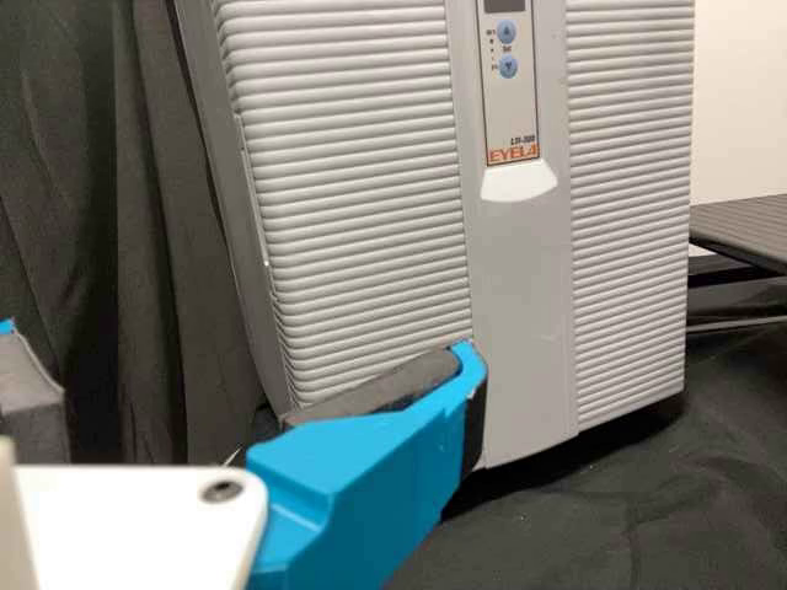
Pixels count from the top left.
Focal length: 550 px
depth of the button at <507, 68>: 32.0 cm
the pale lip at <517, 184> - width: 2.1 cm
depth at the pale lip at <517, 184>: 33.6 cm
